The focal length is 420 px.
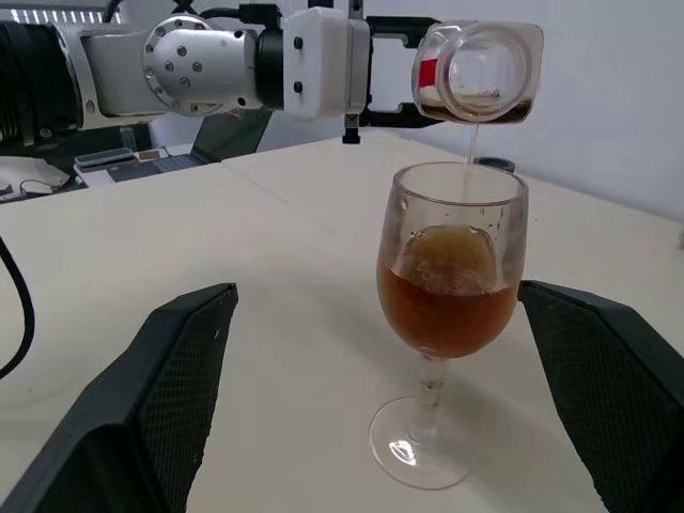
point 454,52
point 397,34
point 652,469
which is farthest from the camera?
point 397,34

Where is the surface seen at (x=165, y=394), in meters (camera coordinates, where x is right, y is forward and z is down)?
(-0.026, 0.064, 0.021)

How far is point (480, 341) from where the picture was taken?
199 millimetres

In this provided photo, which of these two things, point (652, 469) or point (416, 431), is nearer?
point (652, 469)

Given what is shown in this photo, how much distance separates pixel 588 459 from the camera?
0.248 ft

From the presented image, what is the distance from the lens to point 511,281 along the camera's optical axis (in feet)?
0.620

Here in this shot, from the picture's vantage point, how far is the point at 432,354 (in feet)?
0.702

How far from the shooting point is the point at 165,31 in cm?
24.6

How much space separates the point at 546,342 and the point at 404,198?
10.3cm

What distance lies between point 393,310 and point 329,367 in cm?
13.1

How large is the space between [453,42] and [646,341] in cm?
15.0

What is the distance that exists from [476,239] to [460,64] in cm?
7.5

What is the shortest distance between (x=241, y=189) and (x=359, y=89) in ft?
1.460

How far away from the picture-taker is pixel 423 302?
0.190 metres

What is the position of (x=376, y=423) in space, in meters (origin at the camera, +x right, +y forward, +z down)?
(0.026, 0.274, 0.109)

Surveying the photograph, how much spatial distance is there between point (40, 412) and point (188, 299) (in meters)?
0.276

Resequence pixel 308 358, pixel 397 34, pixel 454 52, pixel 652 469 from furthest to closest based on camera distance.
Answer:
pixel 308 358 > pixel 397 34 > pixel 454 52 > pixel 652 469

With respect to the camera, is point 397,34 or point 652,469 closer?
point 652,469

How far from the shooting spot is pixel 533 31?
0.173 m

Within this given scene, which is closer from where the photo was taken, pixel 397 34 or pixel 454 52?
pixel 454 52

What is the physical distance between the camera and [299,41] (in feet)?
0.688

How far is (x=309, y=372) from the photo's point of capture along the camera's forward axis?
0.312 meters

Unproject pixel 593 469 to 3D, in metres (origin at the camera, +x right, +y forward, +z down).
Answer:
(0.046, 0.074, 0.038)
